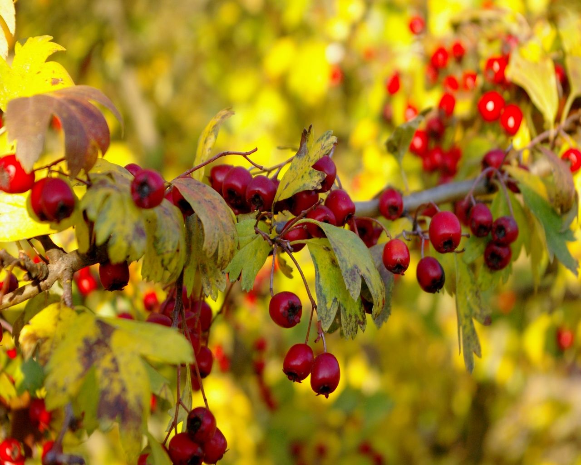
(1) camera distance: the spot at pixel [468, 311] less than the spot at pixel [82, 321]?
Solution: No
(2) How far from the dark red berry at [325, 373] is the green leaf at [334, 291], in mm? Number only.
Solution: 23
(3) From the camera, how far is the dark red berry at [325, 373], in mm? Number only.
Solution: 232
